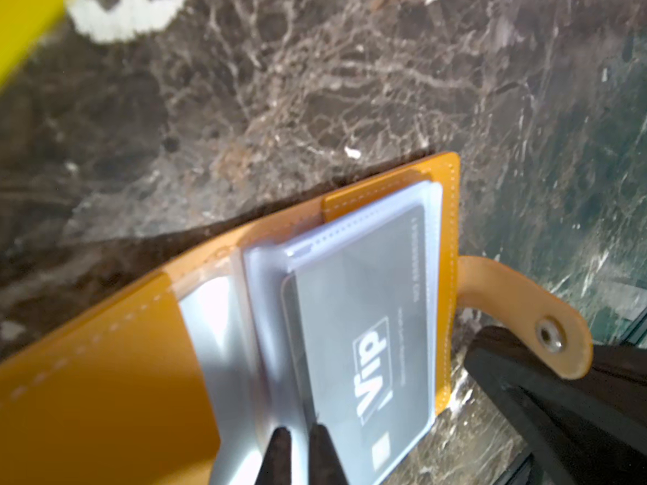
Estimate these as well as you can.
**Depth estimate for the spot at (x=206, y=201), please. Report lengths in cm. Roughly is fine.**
8 cm

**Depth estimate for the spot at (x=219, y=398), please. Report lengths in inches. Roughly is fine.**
3 in

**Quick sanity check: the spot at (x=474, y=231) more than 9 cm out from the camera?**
yep

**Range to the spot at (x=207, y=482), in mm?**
80 mm

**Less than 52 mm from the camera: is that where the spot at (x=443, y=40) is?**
nope

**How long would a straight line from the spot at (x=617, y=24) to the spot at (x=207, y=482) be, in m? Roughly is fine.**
0.26 m

